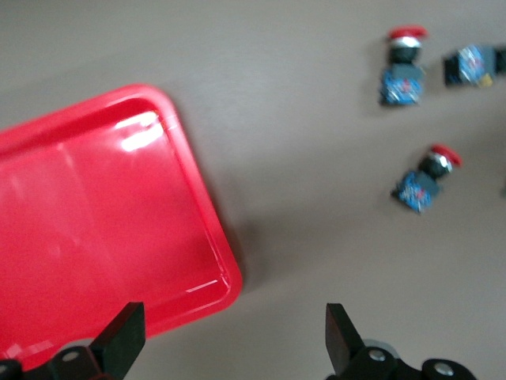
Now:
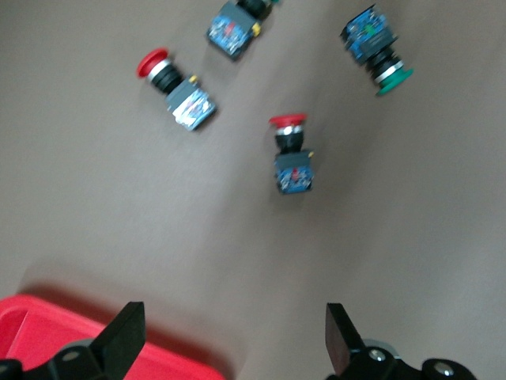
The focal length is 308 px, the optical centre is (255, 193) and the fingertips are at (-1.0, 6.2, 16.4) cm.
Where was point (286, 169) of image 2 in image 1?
[417, 184]
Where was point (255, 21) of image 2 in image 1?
[491, 74]
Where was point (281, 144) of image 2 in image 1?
[425, 164]
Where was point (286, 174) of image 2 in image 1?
[414, 187]
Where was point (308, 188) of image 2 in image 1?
[419, 213]
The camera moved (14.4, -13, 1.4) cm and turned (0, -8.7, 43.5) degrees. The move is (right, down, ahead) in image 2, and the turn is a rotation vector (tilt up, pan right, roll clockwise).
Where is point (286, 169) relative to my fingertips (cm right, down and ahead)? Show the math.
Match in image 1: (417, 184)
Lens distortion: small
With the camera's turn undone = (417, 184) rotated by (0, 8.7, -43.5) degrees = (420, 47)
Disparity in x = 420 - 286 = 134 px
Pixels from centre = 420 - 255 = 165 px
Depth = (focal length * move right - pixels from centre * move ahead) / disparity = (308 * 14.4 - 165 * 1.4) / 134 = (4435.2 - 231) / 134 = 4204.2 / 134 = 31.4 cm
Right of the camera = (x - centre x) * depth / focal length = (286 - 255) * 31.4 / 308 = 3.2 cm
Down from the camera = (y - centre y) * depth / focal length = (169 - 193) * 31.4 / 308 = -2.4 cm
Offset = (right, down, depth) - fingertips = (3.2, -2.4, 31.4) - (-1.0, 6.2, 16.4) = (4.2, -8.6, 15.0) cm
Between the fingers? no
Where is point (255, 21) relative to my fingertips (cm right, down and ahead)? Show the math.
Match in image 1: (491, 74)
Lens distortion: small
With the camera's turn undone = (491, 74) rotated by (0, 8.7, -43.5) degrees = (398, -100)
Disparity in x = 398 - 255 = 143 px
Pixels from centre = 398 - 255 = 143 px
Depth = (focal length * move right - pixels from centre * move ahead) / disparity = (308 * 14.4 - 143 * 1.4) / 143 = (4435.2 - 200.2) / 143 = 4235 / 143 = 29.6 cm
Right of the camera = (x - centre x) * depth / focal length = (255 - 255) * 29.6 / 308 = 0.0 cm
Down from the camera = (y - centre y) * depth / focal length = (21 - 193) * 29.6 / 308 = -16.5 cm
Offset = (right, down, depth) - fingertips = (0.0, -16.5, 29.6) - (-1.0, 6.2, 16.4) = (1.0, -22.7, 13.2) cm
Between the fingers? no
